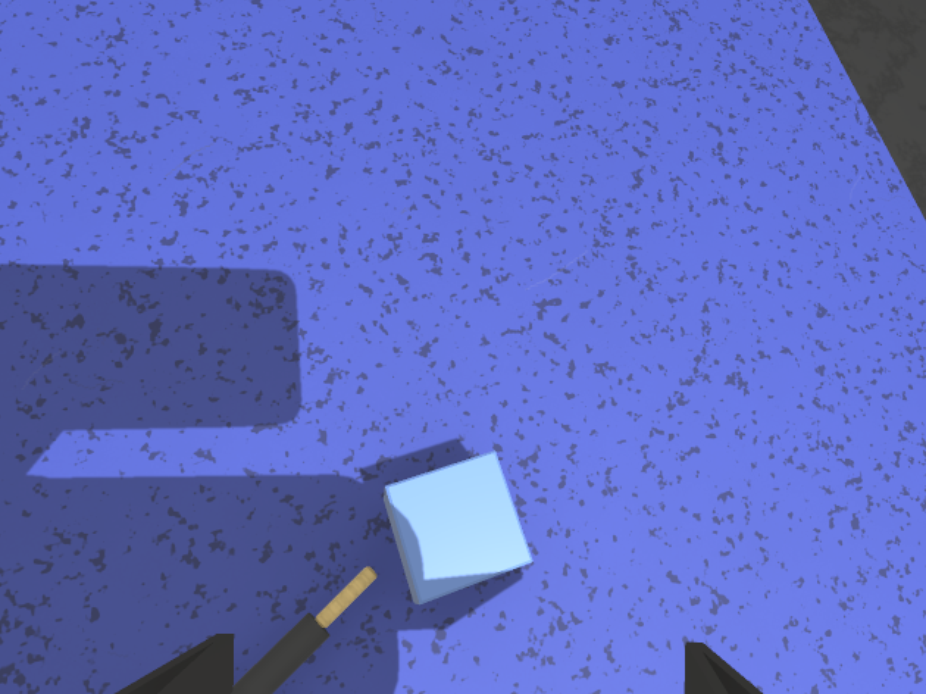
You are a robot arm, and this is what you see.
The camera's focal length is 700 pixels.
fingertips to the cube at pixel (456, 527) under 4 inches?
Yep.
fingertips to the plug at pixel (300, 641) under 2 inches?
Nope.
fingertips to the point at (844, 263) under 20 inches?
Yep.
